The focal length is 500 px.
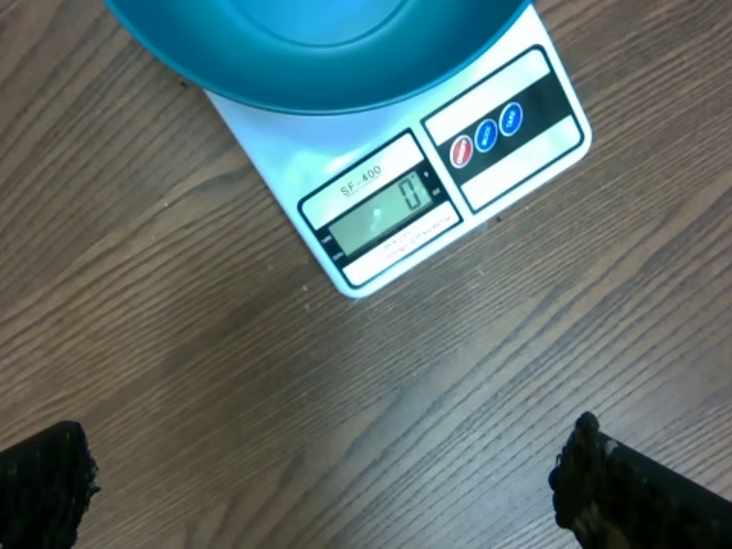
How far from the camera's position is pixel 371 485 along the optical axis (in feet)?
0.985

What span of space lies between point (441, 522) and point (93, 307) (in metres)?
0.244

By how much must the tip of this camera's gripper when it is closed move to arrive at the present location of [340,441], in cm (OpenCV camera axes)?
(-0.8, 6.5, 19.9)

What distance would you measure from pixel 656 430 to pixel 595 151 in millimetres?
172

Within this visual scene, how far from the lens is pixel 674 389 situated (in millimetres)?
305

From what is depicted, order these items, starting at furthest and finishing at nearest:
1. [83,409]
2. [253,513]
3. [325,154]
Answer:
1. [253,513]
2. [83,409]
3. [325,154]

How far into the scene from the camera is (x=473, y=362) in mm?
292

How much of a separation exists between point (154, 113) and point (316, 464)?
21.9 cm

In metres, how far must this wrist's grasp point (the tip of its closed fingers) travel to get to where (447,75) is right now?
0.124

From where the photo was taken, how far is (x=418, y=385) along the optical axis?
29.1cm

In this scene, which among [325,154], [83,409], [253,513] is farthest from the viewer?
[253,513]

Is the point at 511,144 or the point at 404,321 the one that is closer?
the point at 511,144

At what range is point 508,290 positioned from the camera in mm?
286

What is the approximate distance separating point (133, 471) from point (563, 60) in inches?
13.22

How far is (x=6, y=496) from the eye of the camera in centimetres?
6.9

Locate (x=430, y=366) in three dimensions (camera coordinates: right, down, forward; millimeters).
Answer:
(37, 53, 290)

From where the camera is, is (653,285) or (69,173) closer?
(69,173)

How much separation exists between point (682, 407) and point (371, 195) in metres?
0.229

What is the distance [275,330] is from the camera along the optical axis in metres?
0.279

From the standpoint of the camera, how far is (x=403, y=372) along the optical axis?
0.289 m

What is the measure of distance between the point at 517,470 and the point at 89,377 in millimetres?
260

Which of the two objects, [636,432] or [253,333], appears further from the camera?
[636,432]

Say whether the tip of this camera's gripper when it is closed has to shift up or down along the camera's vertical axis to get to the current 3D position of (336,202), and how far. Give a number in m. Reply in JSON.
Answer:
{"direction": "up", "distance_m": 0.070}

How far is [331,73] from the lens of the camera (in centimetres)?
22.1

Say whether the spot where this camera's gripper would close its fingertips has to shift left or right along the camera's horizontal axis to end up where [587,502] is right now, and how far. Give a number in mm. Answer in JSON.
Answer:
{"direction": "right", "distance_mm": 48}

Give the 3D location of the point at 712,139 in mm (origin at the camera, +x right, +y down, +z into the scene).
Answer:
(189, -74, 281)

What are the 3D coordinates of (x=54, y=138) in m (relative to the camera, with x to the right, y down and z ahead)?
(-0.166, -0.073, 0.252)
